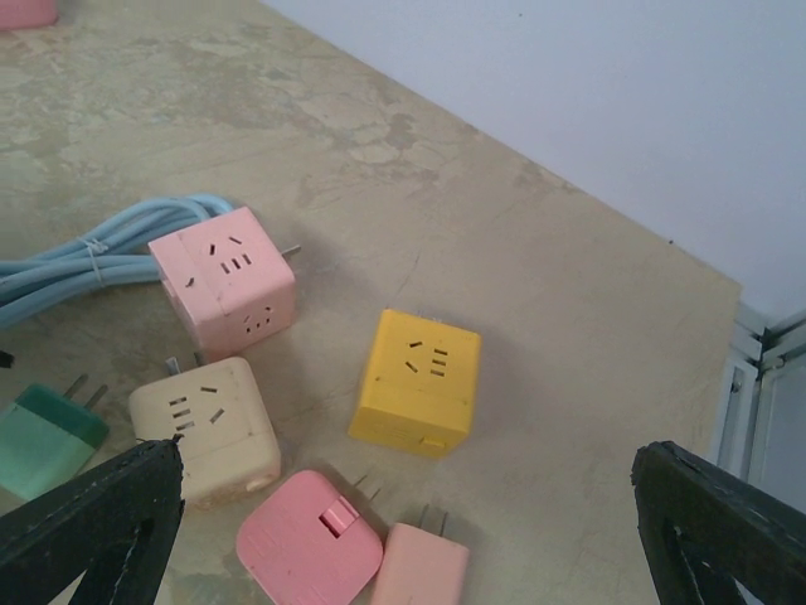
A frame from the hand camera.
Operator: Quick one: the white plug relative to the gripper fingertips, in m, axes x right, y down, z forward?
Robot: (-0.091, 0.016, 0.135)
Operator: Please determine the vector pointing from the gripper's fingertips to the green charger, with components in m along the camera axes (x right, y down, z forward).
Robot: (-0.171, 0.032, 0.141)
